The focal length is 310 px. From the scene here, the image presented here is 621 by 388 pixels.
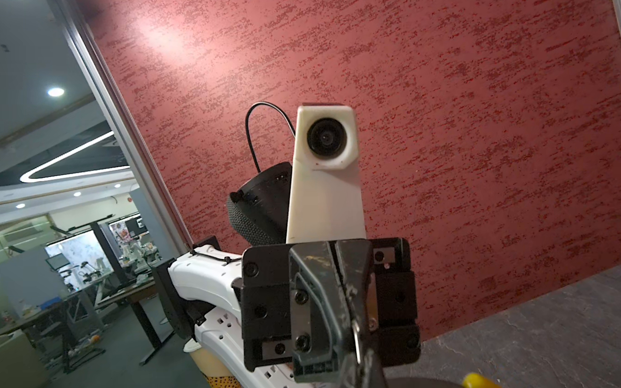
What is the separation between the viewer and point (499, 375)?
477mm

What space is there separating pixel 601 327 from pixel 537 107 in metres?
0.40

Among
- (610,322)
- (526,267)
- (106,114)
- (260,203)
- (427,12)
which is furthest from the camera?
(106,114)

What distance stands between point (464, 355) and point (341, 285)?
0.57 meters

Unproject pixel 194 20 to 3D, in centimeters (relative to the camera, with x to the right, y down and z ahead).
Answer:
(-22.7, -32.9, 67.3)

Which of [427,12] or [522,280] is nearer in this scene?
[427,12]

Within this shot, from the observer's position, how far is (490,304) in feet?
2.17

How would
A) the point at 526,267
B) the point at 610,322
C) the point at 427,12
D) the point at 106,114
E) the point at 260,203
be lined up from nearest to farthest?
the point at 260,203
the point at 610,322
the point at 427,12
the point at 526,267
the point at 106,114

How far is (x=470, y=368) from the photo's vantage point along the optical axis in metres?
0.52

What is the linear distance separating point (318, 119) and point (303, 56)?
52.2 cm

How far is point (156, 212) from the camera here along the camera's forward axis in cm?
72.9

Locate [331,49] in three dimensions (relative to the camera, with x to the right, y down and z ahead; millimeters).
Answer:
(47, -275, 634)

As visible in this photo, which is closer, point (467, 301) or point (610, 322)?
point (610, 322)

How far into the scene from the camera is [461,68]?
594 mm

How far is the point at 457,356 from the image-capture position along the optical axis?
0.56 meters

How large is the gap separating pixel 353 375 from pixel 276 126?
63.1 centimetres

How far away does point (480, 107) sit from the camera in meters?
0.60

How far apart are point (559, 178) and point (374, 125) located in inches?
16.27

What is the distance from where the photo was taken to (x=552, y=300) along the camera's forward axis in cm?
56.0

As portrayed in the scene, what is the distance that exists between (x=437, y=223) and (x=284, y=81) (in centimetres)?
43.5

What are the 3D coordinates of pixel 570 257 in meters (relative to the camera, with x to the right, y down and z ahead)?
(0.582, 0.133, 0.614)

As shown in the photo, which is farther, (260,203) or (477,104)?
(477,104)

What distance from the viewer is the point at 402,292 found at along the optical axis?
183mm
